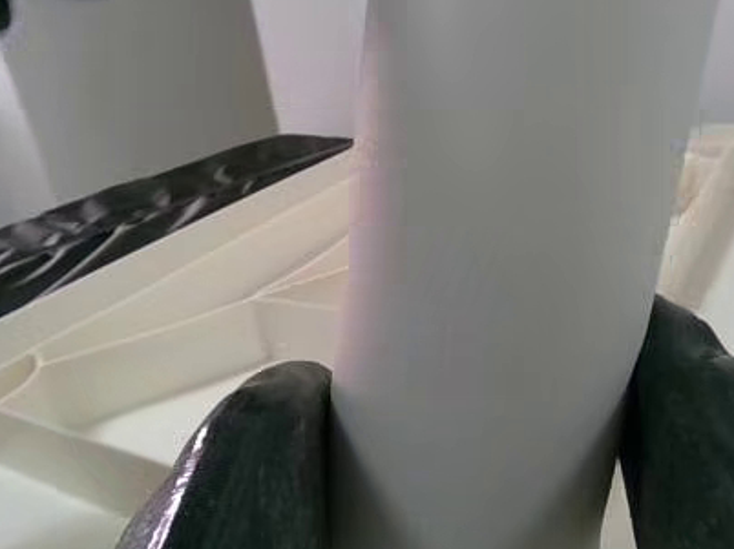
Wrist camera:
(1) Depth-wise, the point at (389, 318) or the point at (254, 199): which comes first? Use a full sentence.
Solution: Of the point at (389, 318) and the point at (254, 199), the camera is closer to the point at (389, 318).
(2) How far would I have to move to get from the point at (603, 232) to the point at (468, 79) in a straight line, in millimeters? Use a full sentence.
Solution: The point at (468, 79) lies at a distance from the point at (603, 232) of about 20 millimeters.
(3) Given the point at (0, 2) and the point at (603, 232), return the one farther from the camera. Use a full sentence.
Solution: Of the point at (0, 2) and the point at (603, 232), the one with the larger depth is the point at (0, 2).
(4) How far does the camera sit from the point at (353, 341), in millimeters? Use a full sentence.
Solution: The depth at the point at (353, 341) is 83 millimeters.
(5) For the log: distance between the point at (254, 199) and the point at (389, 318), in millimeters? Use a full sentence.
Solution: The estimated distance from the point at (389, 318) to the point at (254, 199) is 420 millimeters.
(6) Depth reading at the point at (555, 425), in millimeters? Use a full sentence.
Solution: Along the camera's viewing axis, the point at (555, 425) is 76 millimeters out.
